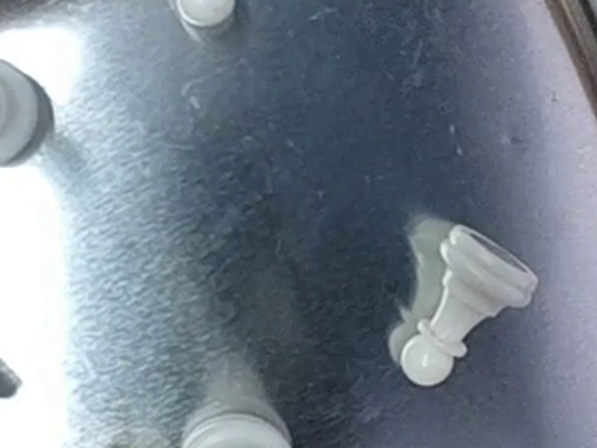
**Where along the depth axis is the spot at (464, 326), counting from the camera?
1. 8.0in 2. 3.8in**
2

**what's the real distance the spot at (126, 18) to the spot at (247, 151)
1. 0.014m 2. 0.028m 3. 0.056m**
2

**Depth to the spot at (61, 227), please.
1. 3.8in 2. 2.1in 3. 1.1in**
1

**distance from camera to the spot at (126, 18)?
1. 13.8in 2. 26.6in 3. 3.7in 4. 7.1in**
3

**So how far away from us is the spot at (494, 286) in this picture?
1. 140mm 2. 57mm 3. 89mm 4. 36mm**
3

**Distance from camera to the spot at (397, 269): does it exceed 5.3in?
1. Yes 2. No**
2

